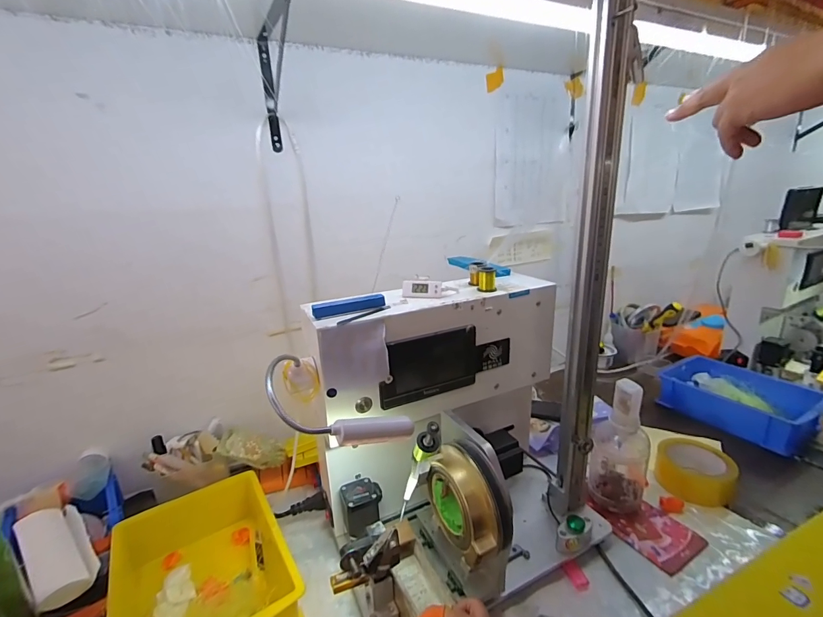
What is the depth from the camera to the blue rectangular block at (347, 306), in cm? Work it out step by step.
Opposite edges: (311, 312), (384, 299)
Real span parallel to the image plane ≈ 8.9 cm
Apparent span = √((384 - 311)² + (312 - 299)²) = 74 px
Focal length ≈ 390 px
Depth = focal length × real span / apparent span = 390 × 8.9 / 74 = 46.9 cm
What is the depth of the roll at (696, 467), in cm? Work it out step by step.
Opposite edges: (653, 473), (739, 473)
Real span parallel to the image plane ≈ 14.1 cm
Apparent span = 739 - 653 = 86 px
Depth = focal length × real span / apparent span = 390 × 14.1 / 86 = 63.9 cm
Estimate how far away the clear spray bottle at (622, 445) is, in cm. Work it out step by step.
Opposite edges: (627, 378), (612, 512)
Real span parallel to the image plane ≈ 20.3 cm
Apparent span = √((627 - 612)² + (512 - 378)²) = 135 px
Depth = focal length × real span / apparent span = 390 × 20.3 / 135 = 58.6 cm
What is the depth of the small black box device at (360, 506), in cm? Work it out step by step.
Opposite edges: (358, 475), (358, 537)
Real span parallel to the image plane ≈ 8.1 cm
Apparent span = 537 - 475 = 62 px
Depth = focal length × real span / apparent span = 390 × 8.1 / 62 = 51.0 cm
